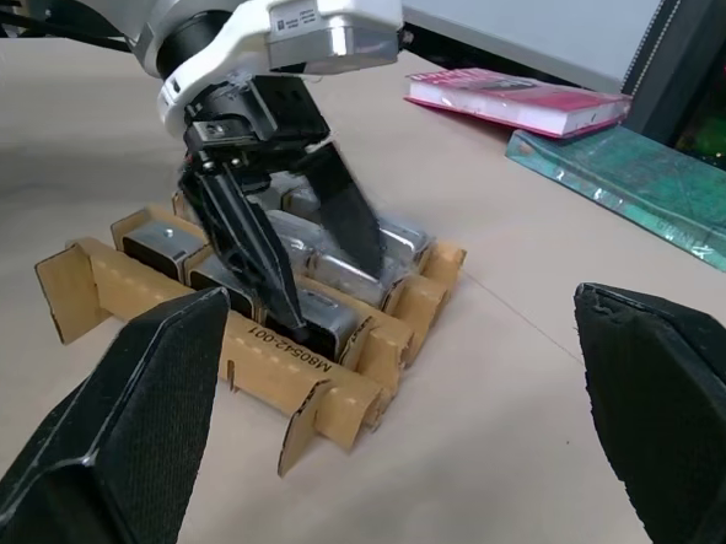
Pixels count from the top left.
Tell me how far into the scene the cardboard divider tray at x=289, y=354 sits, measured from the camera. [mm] 219 millimeters
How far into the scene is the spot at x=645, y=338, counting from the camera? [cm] 7.5 centimeters
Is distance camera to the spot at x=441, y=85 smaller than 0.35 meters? no
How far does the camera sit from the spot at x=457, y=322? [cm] 31.4 centimeters
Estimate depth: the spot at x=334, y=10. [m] 0.170 meters
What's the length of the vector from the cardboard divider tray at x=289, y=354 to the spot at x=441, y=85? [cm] 47.8 centimeters
